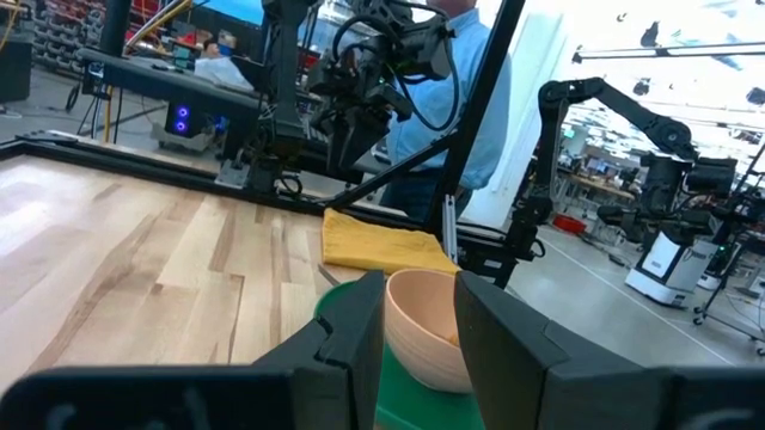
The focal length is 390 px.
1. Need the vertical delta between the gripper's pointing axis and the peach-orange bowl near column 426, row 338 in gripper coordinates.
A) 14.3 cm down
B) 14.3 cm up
A)
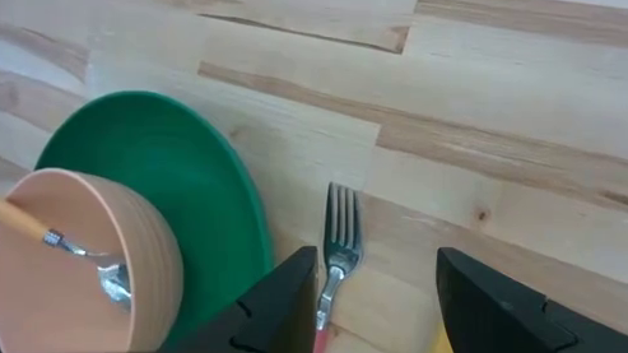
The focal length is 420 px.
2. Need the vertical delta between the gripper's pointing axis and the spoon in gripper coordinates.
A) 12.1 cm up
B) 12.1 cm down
B)
